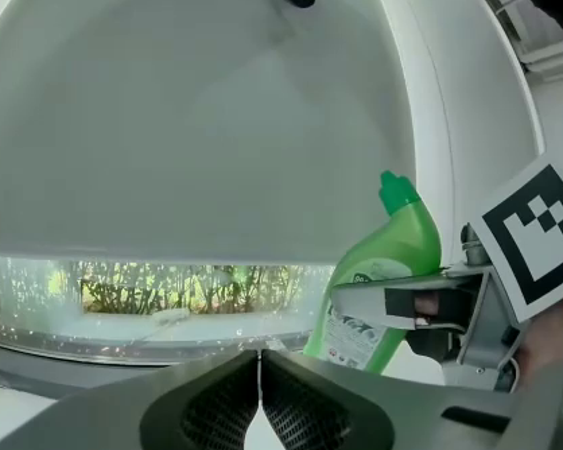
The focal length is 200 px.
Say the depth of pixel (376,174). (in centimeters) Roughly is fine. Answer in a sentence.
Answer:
Looking through the camera, pixel (376,174) is about 31 cm away.
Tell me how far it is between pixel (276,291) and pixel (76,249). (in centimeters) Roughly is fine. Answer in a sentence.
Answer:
The segment joining pixel (276,291) and pixel (76,249) has a length of 46 cm.
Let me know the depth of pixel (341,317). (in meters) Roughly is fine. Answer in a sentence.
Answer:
Looking through the camera, pixel (341,317) is about 0.15 m away.
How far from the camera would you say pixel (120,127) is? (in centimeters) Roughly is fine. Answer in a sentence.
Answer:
From the lens, pixel (120,127) is about 17 cm away.
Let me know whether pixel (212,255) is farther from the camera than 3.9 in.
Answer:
yep
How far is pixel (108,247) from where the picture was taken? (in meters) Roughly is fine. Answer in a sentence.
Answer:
Pixel (108,247) sits 0.16 m from the camera.
